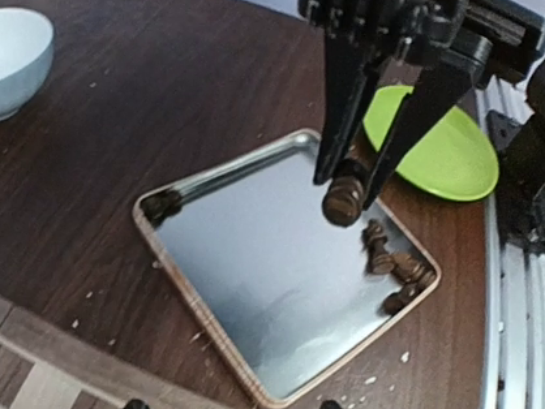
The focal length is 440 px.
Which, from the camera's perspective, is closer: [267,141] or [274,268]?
[274,268]

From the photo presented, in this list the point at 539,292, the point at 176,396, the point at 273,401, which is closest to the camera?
the point at 176,396

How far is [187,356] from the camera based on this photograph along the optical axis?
0.25m

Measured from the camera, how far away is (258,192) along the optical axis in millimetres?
337

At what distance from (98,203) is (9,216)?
67 mm

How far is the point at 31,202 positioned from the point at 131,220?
76mm

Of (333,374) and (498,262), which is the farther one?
(498,262)

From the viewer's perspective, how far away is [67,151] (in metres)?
0.32

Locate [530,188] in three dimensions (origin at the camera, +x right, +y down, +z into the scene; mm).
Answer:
(265, -15, 400)

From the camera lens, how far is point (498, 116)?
0.49 metres

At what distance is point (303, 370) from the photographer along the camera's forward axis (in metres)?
0.26

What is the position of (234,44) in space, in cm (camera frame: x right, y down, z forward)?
(-4.0, -17.4, 45.6)

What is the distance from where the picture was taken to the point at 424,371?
277mm

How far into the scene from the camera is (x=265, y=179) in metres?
0.35

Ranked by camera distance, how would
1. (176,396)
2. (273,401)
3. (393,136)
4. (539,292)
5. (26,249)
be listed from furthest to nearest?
(539,292) > (26,249) > (273,401) > (176,396) > (393,136)

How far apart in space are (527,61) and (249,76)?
320mm

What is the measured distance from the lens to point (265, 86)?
42.1cm

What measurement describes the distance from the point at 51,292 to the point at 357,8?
24.9 centimetres

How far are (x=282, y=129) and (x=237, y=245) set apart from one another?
13.1 centimetres

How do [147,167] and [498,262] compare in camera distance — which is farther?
[498,262]

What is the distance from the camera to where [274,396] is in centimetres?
24.4

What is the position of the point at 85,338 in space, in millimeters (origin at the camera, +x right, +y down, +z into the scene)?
(-111, 81, 240)

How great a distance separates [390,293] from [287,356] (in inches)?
3.68
